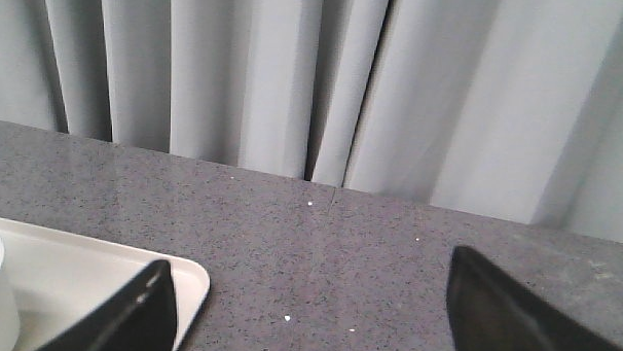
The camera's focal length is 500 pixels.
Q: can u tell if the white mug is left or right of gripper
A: Left.
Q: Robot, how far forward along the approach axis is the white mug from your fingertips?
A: 0.199 meters.
